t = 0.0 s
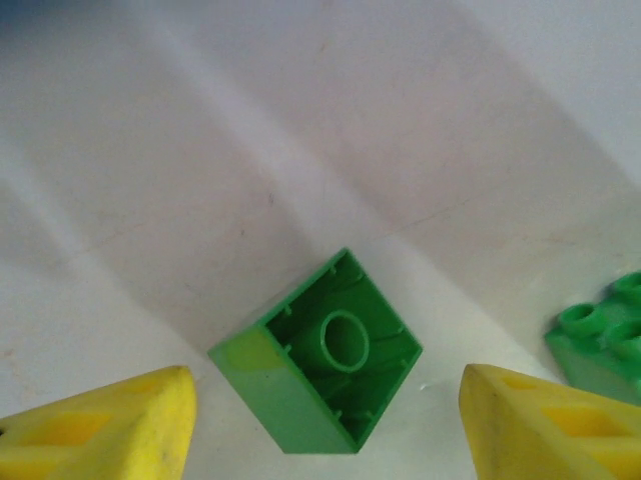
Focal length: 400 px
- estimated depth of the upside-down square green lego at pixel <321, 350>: 3 inches
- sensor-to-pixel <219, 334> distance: 4 inches
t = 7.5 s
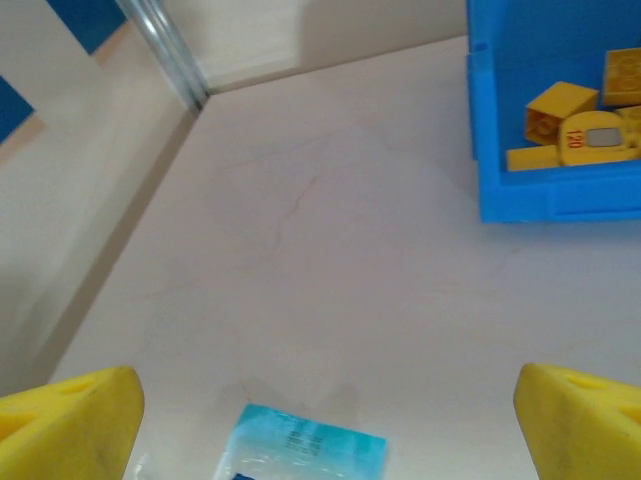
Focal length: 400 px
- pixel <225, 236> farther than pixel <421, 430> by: 6 inches
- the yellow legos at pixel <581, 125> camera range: 11 inches
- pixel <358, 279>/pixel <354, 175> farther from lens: pixel <354, 175>
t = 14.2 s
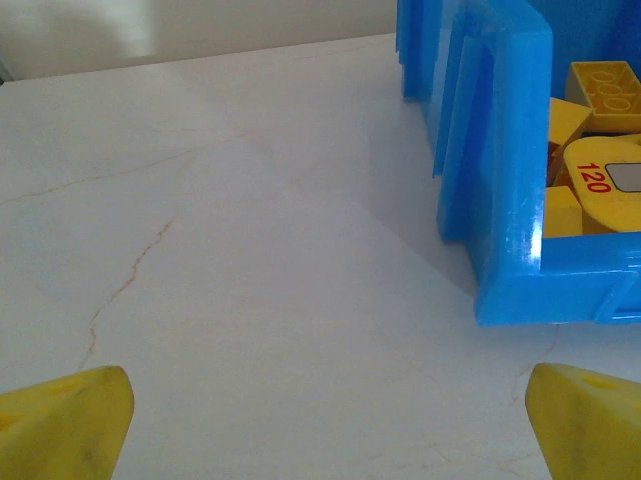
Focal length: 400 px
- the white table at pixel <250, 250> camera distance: 8 inches
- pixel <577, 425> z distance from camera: 3 inches
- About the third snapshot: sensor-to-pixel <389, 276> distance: 7 inches
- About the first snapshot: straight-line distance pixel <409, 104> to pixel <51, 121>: 4 inches
